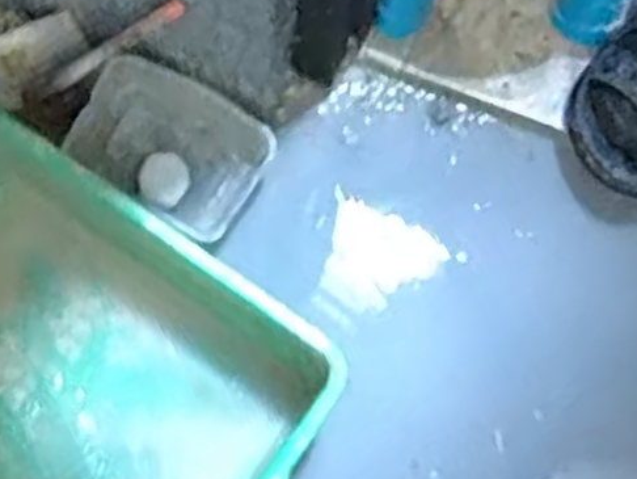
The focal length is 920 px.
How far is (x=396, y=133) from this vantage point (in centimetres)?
89.3

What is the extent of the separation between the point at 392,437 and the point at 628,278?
273mm

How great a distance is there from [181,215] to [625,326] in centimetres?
43.0

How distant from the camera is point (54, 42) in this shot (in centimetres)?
84.8

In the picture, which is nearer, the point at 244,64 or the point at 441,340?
the point at 244,64

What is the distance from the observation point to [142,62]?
80.4 centimetres

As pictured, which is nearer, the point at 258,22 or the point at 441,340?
the point at 258,22

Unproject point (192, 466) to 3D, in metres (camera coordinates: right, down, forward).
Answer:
(-0.110, 0.195, 0.806)

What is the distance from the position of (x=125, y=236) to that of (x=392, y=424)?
0.299 metres

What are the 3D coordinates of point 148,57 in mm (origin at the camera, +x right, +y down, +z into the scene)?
(-152, -163, 809)

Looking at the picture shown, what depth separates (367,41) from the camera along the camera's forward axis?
2.894ft

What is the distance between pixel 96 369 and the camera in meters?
0.816

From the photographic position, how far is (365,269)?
34.88 inches

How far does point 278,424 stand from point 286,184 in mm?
225

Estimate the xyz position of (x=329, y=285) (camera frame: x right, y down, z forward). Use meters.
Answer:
(0.009, 0.043, 0.884)

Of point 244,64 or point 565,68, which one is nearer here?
point 244,64

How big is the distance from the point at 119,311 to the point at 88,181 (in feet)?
0.447

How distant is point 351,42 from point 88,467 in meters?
0.453

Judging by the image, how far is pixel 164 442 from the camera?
810 mm

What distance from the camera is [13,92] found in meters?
0.870

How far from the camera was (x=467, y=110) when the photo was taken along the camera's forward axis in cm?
89.2
